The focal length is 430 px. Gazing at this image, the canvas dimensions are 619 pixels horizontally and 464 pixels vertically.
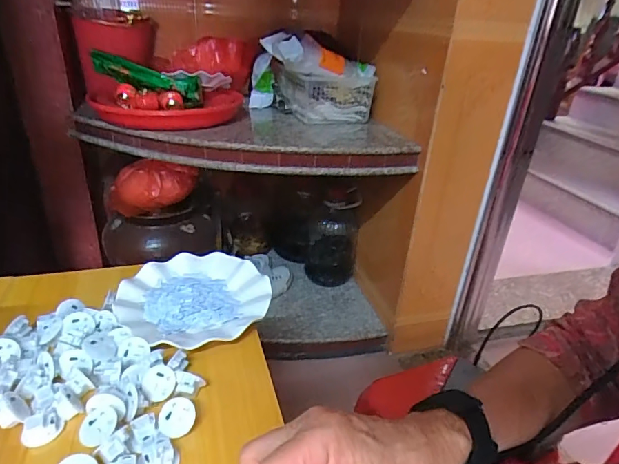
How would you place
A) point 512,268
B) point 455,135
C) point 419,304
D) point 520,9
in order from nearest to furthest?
point 520,9 → point 455,135 → point 419,304 → point 512,268

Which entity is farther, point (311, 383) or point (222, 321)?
point (311, 383)

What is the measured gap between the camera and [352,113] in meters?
1.078

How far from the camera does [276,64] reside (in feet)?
3.628

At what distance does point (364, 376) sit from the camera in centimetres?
115.5

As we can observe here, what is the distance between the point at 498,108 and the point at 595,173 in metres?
1.297

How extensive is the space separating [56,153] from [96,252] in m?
0.327

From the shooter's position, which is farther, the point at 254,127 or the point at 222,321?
the point at 254,127

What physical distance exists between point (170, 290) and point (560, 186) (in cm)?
190.2

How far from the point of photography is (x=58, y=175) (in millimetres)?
1140

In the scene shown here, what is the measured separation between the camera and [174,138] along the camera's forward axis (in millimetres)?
946

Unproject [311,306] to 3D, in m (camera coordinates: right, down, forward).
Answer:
(0.005, 0.225, 1.287)

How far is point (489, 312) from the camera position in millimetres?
1327

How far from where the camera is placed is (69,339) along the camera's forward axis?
1.467ft

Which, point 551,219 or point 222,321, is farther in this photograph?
point 551,219

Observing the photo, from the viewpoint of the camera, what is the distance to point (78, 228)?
124.1cm

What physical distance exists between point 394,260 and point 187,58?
79.9cm

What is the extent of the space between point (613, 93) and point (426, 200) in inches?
76.91

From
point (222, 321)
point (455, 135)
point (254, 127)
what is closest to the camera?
point (222, 321)

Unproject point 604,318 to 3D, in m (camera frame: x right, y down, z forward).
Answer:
(0.232, 0.068, 0.337)

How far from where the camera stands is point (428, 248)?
3.570 ft

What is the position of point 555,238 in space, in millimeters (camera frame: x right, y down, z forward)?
(1004, 27, 1744)

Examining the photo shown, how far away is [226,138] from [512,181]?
0.693m
